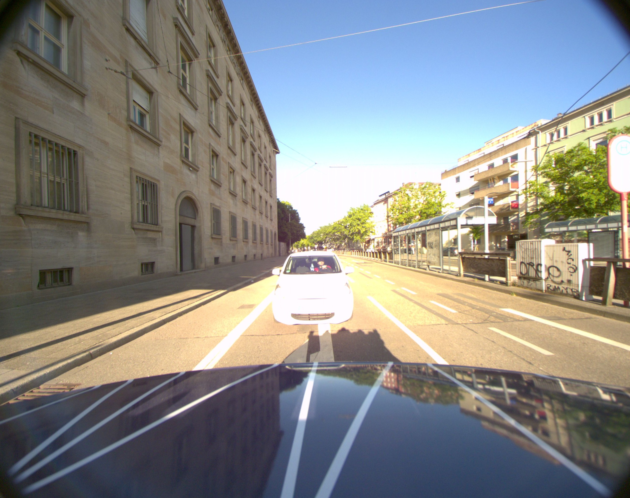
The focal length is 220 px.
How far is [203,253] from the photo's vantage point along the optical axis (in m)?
14.3

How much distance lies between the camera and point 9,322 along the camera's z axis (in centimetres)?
486

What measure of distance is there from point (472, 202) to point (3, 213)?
4659 cm

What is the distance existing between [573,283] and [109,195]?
14.2 meters

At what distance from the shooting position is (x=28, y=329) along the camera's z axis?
4.46m

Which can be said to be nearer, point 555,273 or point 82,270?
point 555,273

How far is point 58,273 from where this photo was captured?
6.38m

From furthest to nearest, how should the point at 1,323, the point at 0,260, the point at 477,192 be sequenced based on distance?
the point at 477,192 > the point at 0,260 > the point at 1,323

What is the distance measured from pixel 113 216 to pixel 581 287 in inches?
557

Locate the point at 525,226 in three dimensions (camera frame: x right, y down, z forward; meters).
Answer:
(27.88, -3.35, 29.47)

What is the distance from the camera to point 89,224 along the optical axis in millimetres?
7279

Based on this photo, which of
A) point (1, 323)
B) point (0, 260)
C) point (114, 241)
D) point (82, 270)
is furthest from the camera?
point (114, 241)

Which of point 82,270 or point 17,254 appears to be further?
point 82,270

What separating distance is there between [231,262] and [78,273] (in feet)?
39.8

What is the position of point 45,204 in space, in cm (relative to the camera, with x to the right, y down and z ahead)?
(-755, -131, 617)

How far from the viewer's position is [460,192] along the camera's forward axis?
39.2 metres

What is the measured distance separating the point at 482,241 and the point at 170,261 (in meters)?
41.7

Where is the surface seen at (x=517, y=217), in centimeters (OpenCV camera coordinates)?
(2772, -469, 3051)

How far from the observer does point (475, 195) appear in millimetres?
36436

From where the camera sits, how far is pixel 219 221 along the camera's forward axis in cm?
1672

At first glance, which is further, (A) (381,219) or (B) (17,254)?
(A) (381,219)

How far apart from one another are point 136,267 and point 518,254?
13.7 meters

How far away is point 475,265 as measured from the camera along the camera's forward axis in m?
8.54
